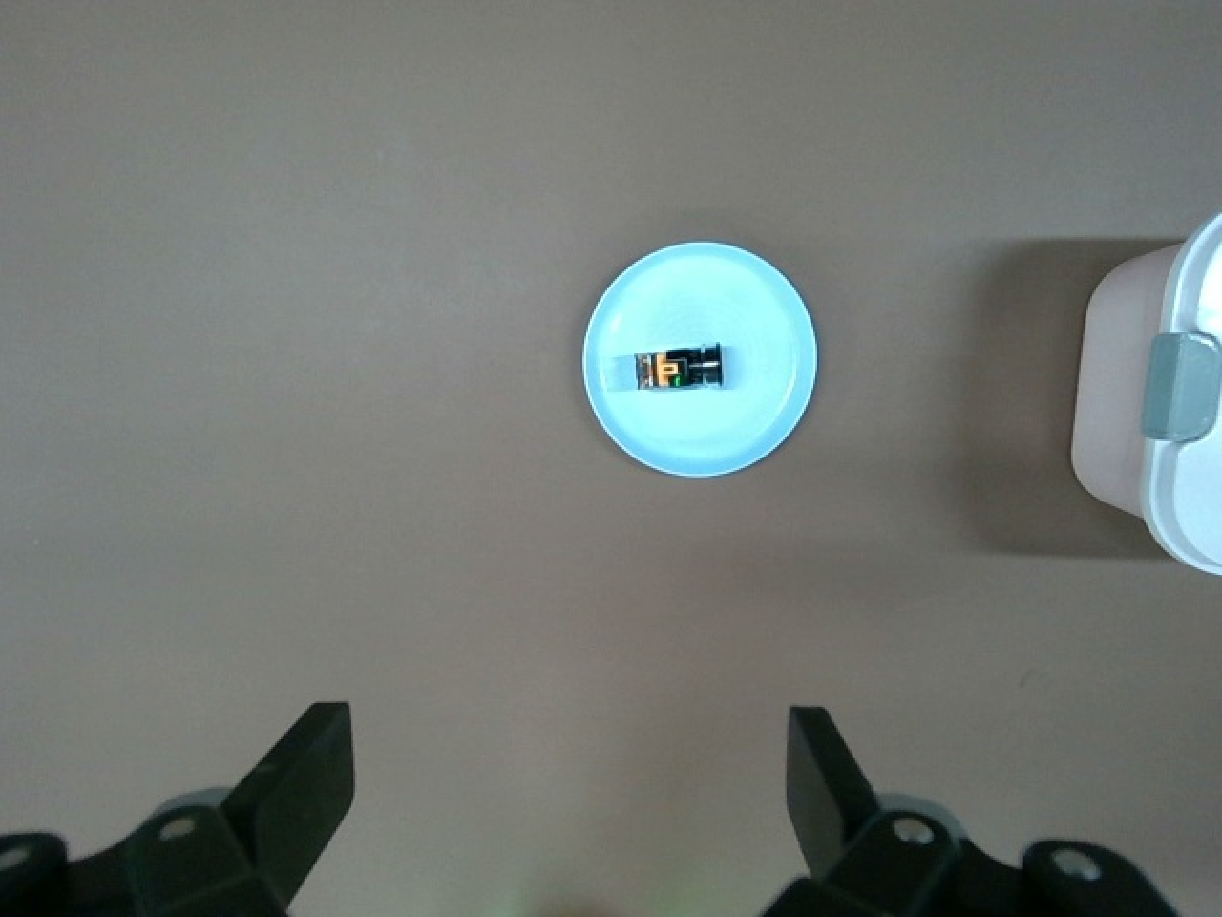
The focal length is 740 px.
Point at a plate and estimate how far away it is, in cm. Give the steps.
Pixel: (737, 432)
Edges: (583, 360), (818, 360)
Size in pixels = 818 - 583 = 235 px
Physical size ≈ 18.9 cm
Depth = focal length × physical size / size in pixels = 740 × 18.9 / 235 = 59.5 cm
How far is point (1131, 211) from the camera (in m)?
0.581
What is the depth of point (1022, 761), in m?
0.653
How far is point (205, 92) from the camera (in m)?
0.595
